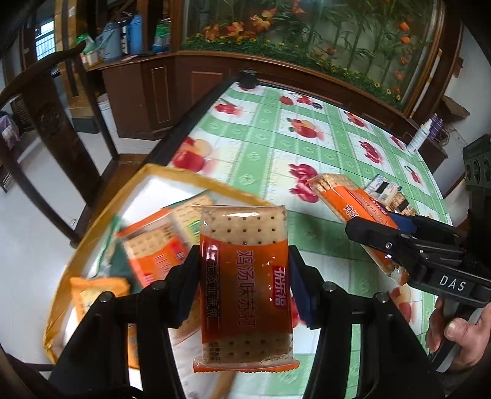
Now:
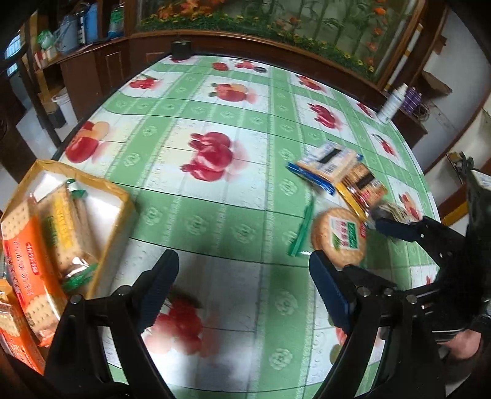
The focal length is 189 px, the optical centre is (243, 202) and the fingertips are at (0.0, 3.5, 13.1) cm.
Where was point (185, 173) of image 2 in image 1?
[293, 195]
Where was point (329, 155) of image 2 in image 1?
[380, 186]
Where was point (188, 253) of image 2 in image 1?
[307, 252]
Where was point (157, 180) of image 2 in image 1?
[274, 198]
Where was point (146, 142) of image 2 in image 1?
[254, 166]
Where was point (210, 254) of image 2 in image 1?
[320, 253]
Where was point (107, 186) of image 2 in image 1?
[258, 200]
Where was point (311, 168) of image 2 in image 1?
[373, 196]
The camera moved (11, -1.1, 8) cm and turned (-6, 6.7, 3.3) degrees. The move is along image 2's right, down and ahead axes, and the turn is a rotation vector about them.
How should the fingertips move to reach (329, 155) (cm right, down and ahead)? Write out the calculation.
Match in image 1: (380, 186)
Lens distortion: too large to triangulate
Depth by eye: about 23.5 cm
Right of the camera: about 11.8 cm
Down from the camera: about -6.5 cm
Offset = (right, down, depth) - fingertips = (11.8, -6.5, 23.5) - (0.0, 3.5, 13.1) = (11.8, -10.0, 10.4) cm
Between the fingers? no
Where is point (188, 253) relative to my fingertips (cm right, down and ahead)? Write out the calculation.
Match in image 1: (307, 252)
Lens distortion: too large to triangulate
Depth by eye: about 16.5 cm
Right of the camera: about -5.0 cm
Down from the camera: about 4.7 cm
Offset = (right, down, depth) - fingertips = (-5.0, 4.7, 16.5) - (0.0, 3.5, 13.1) = (-5.0, 1.2, 3.4) cm
Between the fingers? no
